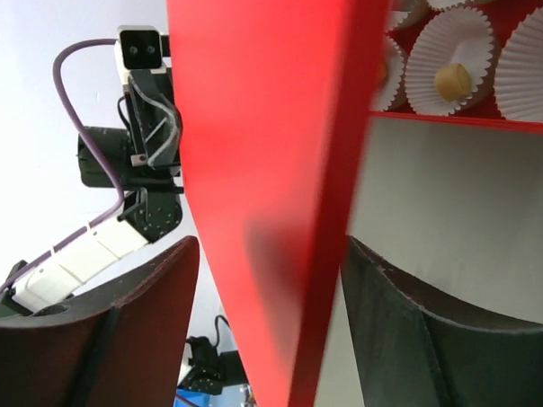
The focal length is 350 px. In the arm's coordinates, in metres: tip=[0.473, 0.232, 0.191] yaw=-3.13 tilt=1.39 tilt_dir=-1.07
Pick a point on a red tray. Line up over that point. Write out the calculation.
Red tray: at (510, 9)
Spot straight below the gripper: (527, 246)
Gap right in the image: about 0.019 m, after correcting for the viewing angle (in raw pixels, the point is left of the landing spot)
Gap up in the image: about 0.144 m
Image right, in the arm's axes = (cos(yaw), sin(yaw)) = (cos(-3.13), sin(-3.13)) = (-1.000, -0.012)
Image up, in the arm's axes = (-sin(yaw), cos(yaw)) = (0.012, -1.000)
Move = gap right * image right + gap up * image up = 0.019 * (-1.000, -0.012) + 0.144 * (0.012, -1.000) = (-0.017, -0.144) m
Target = tip + move = (0.473, 0.232) + (-0.017, -0.144) = (0.456, 0.088) m
Distance to move = sqrt((-0.017)^2 + (-0.144)^2) = 0.145 m
Lined up before moving (within 0.02 m)? 0.145 >= 0.02, so no
